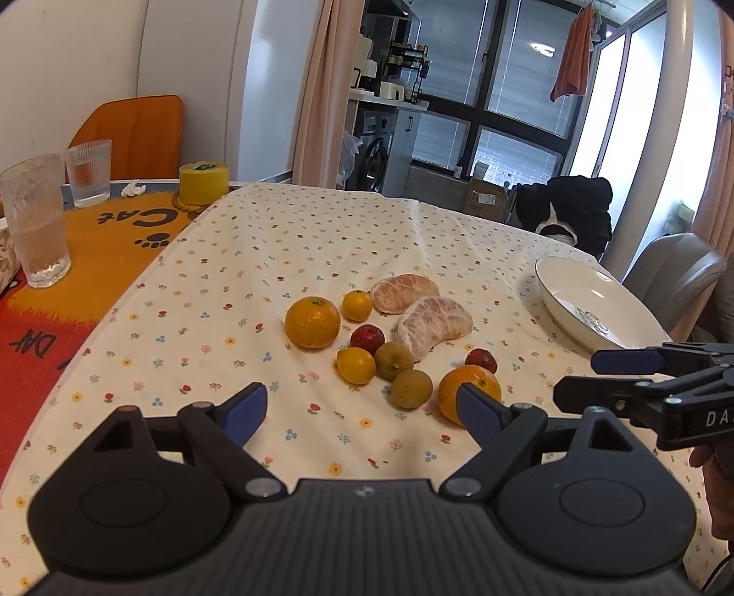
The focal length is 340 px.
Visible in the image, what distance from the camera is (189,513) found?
4.7 cm

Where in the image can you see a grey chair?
(675, 271)

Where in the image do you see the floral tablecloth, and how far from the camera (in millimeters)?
(257, 257), 316 millimeters

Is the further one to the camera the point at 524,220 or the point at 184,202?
the point at 524,220

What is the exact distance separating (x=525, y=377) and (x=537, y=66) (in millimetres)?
2894

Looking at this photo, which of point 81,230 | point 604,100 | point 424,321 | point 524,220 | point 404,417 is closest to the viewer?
point 404,417

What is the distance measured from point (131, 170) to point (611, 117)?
91.20 inches

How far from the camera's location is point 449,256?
0.427 m

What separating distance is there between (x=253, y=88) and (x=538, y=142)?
2377 millimetres

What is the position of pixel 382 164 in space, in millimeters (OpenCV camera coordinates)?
(112, -897, 2026)

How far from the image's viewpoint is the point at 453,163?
2.665 metres

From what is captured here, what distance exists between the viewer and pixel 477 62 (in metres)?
2.156

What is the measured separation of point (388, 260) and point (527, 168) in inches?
106.82

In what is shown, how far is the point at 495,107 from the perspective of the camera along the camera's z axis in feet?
7.496

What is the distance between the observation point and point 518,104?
2.198 meters

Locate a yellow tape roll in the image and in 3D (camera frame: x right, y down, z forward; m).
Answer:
(203, 182), at (-0.230, -0.177, 0.426)

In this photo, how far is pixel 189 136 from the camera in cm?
86.3

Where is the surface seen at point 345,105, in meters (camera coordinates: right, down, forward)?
(-0.074, -0.795, 1.181)

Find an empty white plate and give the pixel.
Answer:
(592, 307)

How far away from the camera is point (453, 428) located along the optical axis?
21.0 centimetres

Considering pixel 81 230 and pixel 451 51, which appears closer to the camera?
pixel 81 230
